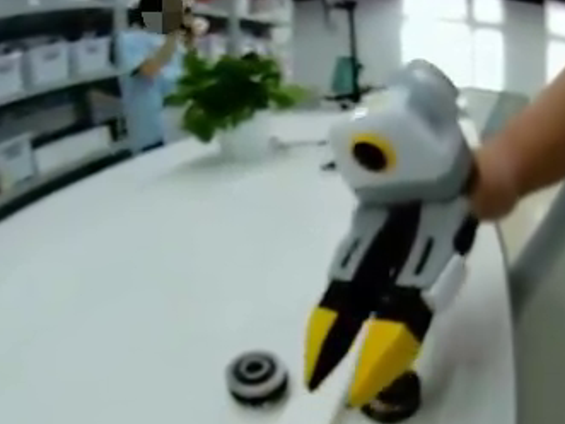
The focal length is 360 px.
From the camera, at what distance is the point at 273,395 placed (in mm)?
218

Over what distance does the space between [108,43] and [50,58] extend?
17.86 inches

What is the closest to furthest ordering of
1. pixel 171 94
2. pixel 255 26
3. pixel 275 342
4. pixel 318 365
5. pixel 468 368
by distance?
pixel 318 365
pixel 468 368
pixel 275 342
pixel 171 94
pixel 255 26

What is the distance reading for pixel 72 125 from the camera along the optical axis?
2.51 metres

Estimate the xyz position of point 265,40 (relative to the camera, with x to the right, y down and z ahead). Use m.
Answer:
(-0.236, -2.129, 4.124)

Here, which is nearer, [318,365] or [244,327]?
[318,365]

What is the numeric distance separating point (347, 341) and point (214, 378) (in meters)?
0.11

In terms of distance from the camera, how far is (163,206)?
675mm

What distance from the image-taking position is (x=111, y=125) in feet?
8.81

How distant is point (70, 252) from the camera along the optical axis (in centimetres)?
53.2

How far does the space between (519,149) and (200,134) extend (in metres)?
0.78

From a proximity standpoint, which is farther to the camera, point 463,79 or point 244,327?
point 463,79

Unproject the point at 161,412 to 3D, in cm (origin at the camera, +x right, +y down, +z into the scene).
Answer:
(-9.0, 13.7, 21.9)

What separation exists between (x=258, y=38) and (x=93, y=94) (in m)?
2.16

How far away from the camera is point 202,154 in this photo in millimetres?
1141

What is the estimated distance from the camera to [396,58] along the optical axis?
476.6 cm

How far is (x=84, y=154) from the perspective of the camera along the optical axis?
2.37 meters

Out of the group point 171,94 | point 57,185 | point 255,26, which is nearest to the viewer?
point 171,94

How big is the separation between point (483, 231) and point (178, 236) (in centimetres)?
43.2

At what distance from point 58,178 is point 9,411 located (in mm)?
2647

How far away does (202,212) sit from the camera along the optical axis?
60.6 cm

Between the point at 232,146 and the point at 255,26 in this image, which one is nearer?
the point at 232,146

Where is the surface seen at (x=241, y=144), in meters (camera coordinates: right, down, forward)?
(-0.106, -0.177, 0.929)
